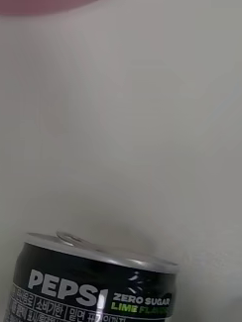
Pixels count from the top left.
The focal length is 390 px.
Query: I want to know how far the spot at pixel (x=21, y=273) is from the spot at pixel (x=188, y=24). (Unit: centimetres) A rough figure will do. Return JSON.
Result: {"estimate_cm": 12}
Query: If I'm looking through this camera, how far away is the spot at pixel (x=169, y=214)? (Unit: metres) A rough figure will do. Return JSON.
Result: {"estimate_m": 0.15}
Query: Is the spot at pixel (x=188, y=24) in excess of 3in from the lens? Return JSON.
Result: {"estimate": true}
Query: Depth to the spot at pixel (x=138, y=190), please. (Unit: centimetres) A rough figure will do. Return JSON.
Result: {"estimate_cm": 15}
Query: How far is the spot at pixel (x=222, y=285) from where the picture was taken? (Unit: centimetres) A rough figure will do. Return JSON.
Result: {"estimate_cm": 14}
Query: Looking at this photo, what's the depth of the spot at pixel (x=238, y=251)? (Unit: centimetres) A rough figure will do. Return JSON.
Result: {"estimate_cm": 15}
